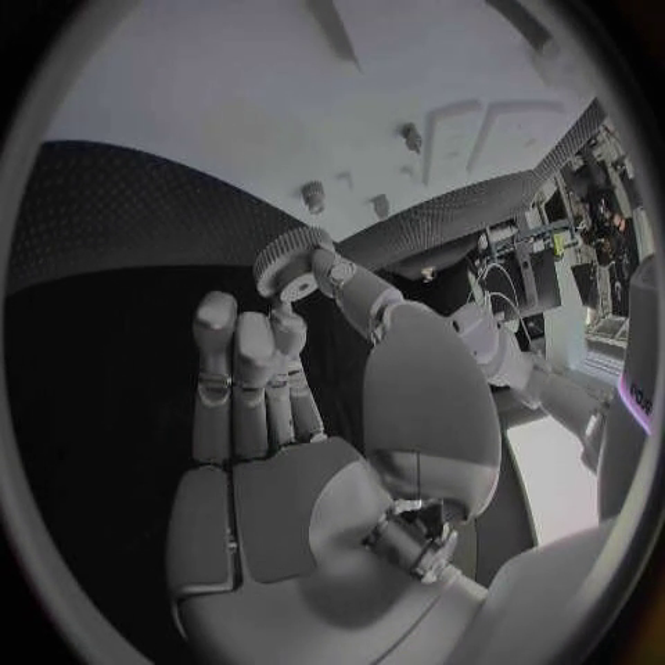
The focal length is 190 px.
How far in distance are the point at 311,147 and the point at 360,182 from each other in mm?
78

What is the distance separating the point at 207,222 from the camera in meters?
0.151

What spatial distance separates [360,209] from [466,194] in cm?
20.6

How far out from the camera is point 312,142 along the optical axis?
112 mm

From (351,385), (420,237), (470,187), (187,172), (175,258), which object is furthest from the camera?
(351,385)

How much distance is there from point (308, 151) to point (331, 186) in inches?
2.16

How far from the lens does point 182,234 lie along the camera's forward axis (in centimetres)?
14.7

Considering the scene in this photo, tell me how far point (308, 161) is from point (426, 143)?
11.0cm

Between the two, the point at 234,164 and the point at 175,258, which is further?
the point at 175,258

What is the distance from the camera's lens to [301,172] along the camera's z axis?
0.140 m

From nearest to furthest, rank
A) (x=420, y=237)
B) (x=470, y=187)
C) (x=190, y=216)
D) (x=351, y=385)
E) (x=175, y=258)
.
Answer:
(x=190, y=216)
(x=175, y=258)
(x=470, y=187)
(x=420, y=237)
(x=351, y=385)

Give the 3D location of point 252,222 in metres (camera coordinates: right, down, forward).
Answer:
(-0.084, -0.099, 0.187)

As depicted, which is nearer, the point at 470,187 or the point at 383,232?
the point at 470,187

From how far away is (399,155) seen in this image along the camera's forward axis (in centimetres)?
14.3

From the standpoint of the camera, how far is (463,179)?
18.9 cm

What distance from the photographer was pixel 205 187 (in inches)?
4.48

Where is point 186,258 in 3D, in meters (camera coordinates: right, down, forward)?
(-0.175, -0.074, 0.187)

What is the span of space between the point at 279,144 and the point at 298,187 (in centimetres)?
5.3

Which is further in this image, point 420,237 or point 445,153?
point 420,237

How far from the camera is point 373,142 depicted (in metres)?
0.123

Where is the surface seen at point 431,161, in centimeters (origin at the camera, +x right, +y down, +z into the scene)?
(10.8, -14.3, 14.6)

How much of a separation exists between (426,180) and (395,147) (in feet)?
0.272

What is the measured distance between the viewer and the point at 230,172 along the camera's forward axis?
0.111 meters
